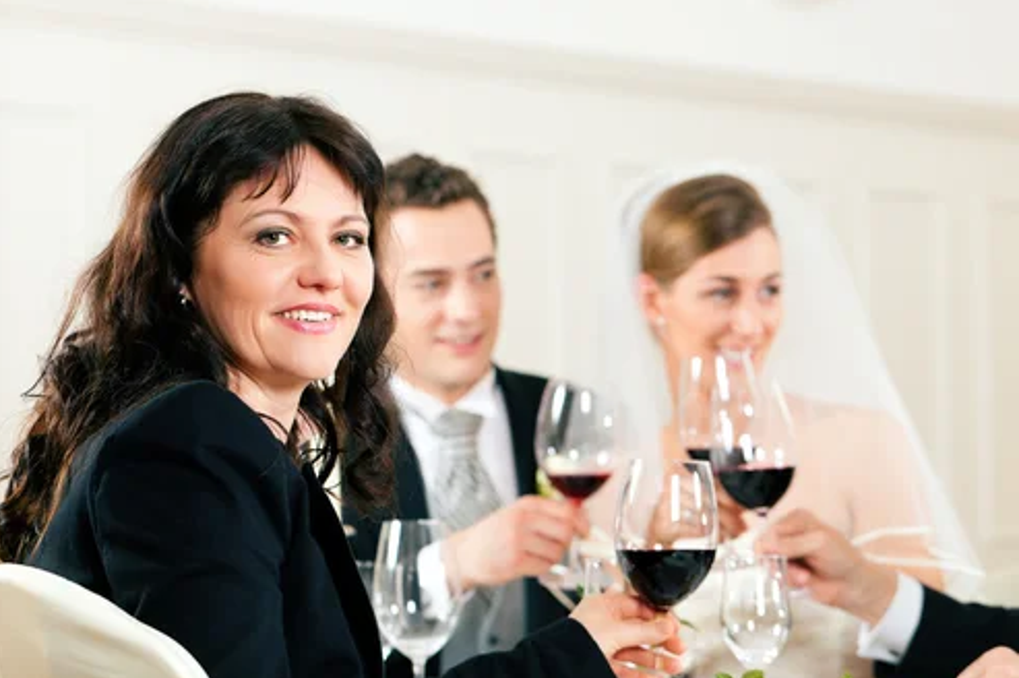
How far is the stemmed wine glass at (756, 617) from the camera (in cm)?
234.0
